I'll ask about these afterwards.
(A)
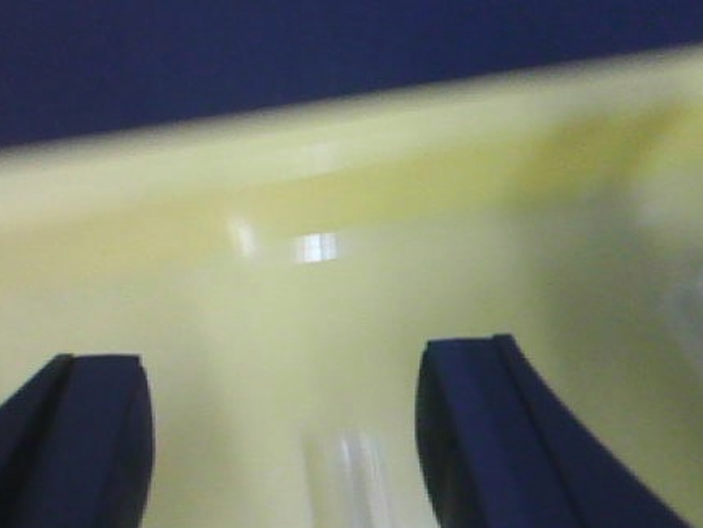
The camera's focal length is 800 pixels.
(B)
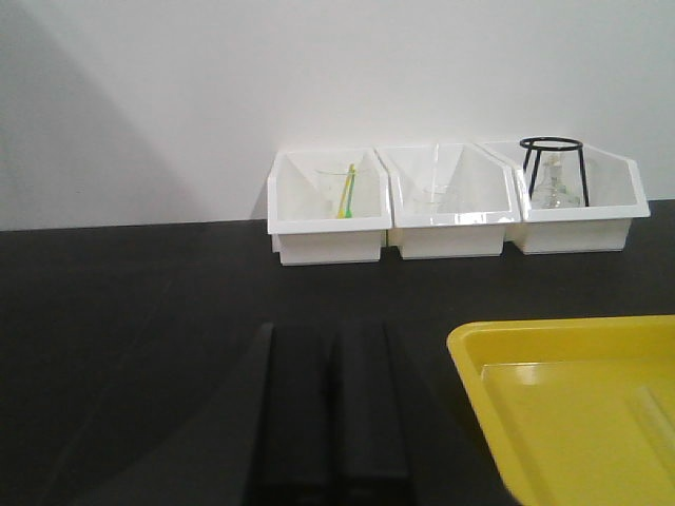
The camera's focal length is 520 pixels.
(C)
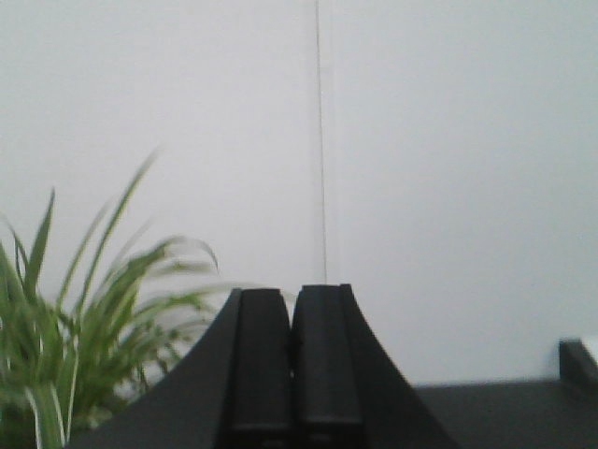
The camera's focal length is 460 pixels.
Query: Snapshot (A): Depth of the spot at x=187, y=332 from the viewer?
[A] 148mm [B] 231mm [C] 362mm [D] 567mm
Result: B
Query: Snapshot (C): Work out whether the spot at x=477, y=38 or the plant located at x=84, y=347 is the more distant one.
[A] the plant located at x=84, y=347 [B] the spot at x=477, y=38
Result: B
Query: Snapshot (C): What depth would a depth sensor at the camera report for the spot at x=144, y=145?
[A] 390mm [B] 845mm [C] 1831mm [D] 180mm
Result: B
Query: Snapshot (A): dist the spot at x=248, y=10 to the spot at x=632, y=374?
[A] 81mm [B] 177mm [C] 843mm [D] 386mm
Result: B
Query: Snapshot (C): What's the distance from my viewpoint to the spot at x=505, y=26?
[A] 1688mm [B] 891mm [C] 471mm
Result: B
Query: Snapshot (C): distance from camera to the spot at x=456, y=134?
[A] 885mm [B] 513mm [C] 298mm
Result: A
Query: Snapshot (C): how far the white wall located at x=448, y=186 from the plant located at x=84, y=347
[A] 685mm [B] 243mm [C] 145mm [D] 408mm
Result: A
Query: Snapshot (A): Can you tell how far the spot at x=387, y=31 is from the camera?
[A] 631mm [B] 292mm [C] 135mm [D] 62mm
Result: B
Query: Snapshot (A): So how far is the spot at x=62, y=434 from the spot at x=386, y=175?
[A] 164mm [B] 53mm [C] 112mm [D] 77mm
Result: A
